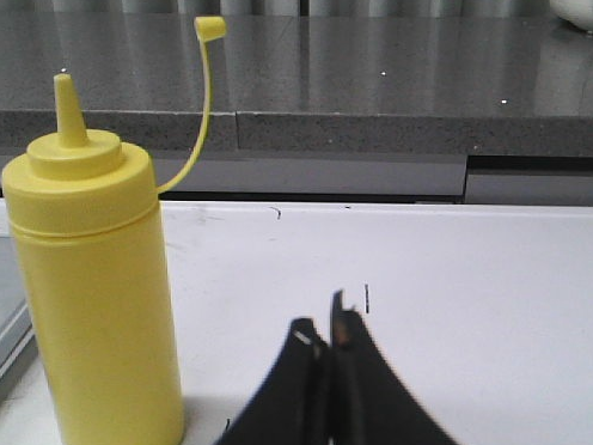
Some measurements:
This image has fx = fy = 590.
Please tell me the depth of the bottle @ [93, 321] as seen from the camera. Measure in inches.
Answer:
10.3 inches
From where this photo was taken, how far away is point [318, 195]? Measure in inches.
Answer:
23.7 inches
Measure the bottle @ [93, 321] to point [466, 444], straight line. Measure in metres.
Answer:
0.206 metres
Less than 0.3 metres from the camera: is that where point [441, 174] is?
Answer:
no
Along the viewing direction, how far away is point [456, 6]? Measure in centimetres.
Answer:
109.2 centimetres
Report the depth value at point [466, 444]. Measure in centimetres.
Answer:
32.4 centimetres
